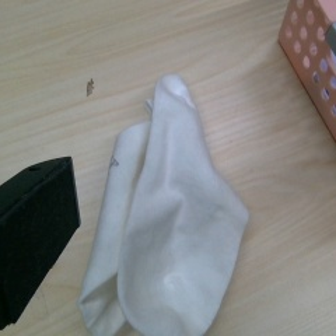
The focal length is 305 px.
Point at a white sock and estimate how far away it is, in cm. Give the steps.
Location: (166, 223)
Edges: (105, 199), (244, 230)
Size in pixels = √((244 - 105)² + (230 - 199)²) = 142 px
Physical size ≈ 9.1 cm
Depth = focal length · physical size / size in pixels = 305 · 9.1 / 142 = 19.5 cm
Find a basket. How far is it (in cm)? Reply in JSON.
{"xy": [328, 77], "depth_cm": 21.5}
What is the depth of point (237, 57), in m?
0.260
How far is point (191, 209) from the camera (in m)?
0.199
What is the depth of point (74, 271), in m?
0.206
